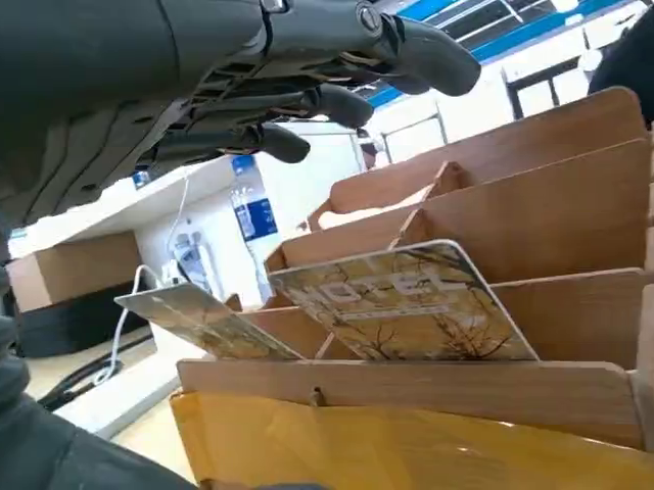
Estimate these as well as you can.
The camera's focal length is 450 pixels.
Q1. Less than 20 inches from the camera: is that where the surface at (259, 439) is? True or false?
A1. true

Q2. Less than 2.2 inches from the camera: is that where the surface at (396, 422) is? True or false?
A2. false

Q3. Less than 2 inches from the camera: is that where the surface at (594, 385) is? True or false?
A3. false

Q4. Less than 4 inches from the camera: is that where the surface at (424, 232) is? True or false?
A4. false

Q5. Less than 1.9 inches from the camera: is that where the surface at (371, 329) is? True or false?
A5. false

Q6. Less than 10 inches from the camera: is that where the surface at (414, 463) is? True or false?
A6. true

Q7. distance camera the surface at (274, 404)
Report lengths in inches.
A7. Approximately 6.6 inches.

